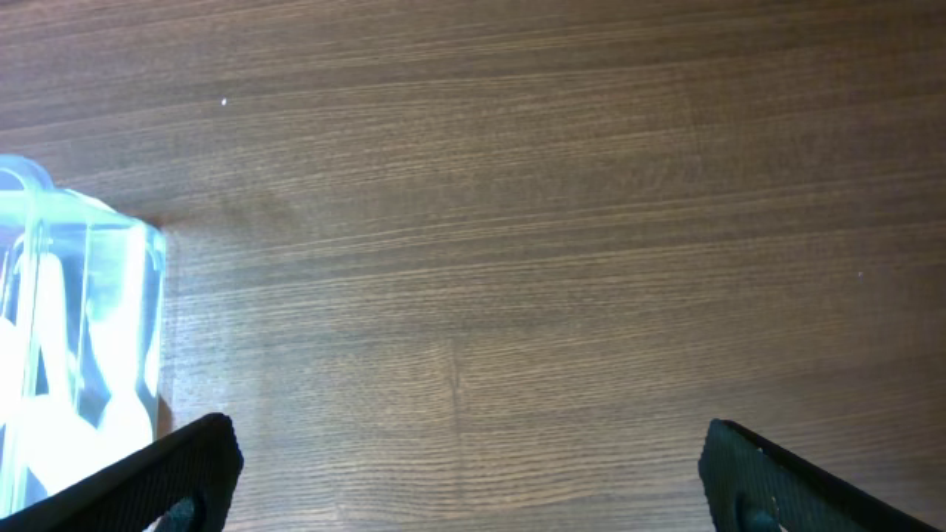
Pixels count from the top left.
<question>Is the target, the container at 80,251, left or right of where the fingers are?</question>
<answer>Left</answer>
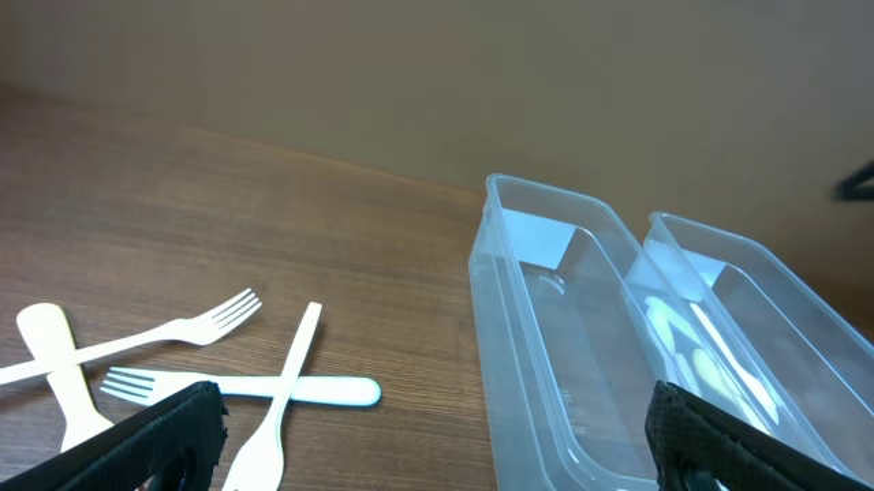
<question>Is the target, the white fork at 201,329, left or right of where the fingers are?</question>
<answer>Left</answer>
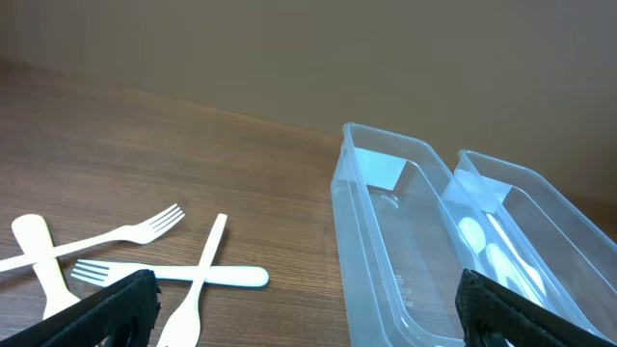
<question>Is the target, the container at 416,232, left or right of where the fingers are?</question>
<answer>Right</answer>
